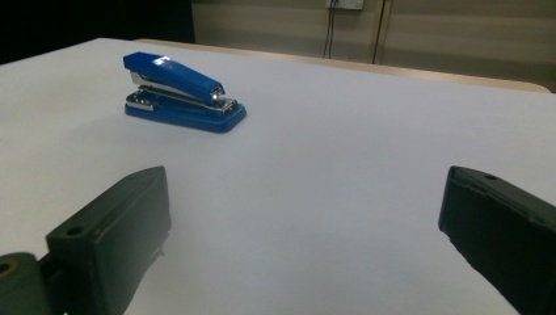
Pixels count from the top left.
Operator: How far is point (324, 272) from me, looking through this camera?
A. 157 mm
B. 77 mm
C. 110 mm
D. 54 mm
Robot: A. 157 mm
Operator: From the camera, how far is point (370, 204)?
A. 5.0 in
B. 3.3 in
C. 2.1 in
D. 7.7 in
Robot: D. 7.7 in
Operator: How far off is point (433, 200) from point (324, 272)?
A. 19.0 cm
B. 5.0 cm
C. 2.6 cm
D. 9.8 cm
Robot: D. 9.8 cm
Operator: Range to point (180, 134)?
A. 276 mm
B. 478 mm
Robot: A. 276 mm
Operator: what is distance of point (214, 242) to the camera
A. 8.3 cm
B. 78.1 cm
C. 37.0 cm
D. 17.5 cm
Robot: D. 17.5 cm
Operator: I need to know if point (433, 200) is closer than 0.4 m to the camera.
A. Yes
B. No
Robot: A. Yes
